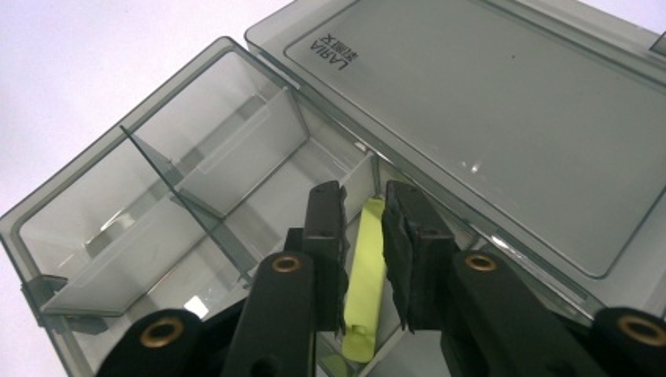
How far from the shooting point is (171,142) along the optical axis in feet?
0.573

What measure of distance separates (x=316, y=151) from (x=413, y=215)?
108mm

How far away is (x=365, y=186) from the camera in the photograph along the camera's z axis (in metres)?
0.137

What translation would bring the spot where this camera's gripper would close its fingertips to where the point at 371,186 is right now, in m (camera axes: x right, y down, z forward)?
(0.007, -0.007, 0.028)

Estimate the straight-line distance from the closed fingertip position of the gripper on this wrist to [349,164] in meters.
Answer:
0.062

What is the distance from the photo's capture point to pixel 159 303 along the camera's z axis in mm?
160

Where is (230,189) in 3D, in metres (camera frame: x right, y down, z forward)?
(-0.048, 0.000, 0.159)

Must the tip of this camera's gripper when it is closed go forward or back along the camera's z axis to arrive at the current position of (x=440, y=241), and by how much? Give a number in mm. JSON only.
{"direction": "back", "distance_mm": 46}

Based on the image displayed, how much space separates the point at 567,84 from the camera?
0.165 m

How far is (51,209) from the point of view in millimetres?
149

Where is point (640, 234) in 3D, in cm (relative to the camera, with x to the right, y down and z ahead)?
(12.2, 1.8, 13.4)

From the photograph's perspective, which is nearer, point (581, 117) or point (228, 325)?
point (228, 325)

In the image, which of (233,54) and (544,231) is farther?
(233,54)

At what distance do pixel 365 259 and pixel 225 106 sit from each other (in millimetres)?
114

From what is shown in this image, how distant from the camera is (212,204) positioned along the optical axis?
156 millimetres

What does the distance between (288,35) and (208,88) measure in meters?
0.058

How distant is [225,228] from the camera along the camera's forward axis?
16.8 cm

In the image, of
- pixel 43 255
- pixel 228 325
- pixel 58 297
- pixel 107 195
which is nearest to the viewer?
pixel 228 325

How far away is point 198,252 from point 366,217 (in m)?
0.085

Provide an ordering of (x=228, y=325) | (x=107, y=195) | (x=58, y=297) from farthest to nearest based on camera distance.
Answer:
(x=107, y=195) → (x=58, y=297) → (x=228, y=325)

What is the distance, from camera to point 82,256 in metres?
0.172

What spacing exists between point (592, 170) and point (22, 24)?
0.387 m

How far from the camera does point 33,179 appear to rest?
203 millimetres

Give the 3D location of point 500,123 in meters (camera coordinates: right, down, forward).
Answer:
(0.080, -0.031, 0.163)

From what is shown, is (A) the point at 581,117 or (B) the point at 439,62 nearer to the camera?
(A) the point at 581,117

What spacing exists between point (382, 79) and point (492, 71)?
0.056m

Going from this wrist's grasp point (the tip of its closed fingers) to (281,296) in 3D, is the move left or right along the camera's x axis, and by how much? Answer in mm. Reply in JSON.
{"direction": "left", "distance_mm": 16}
